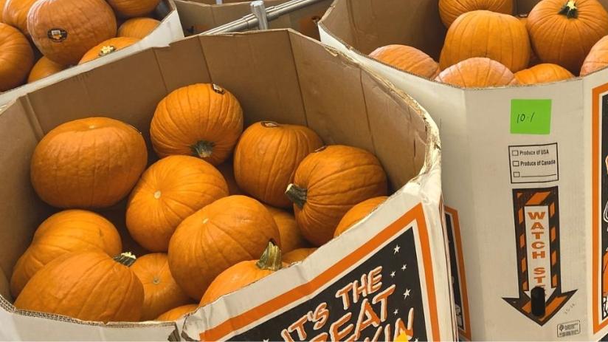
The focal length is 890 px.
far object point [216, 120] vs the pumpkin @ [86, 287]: point [216, 120]
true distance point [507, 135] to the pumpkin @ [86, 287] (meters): 0.95
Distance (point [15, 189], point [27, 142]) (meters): 0.13
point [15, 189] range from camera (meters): 2.19
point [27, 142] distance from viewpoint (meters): 2.27
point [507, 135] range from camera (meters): 1.99
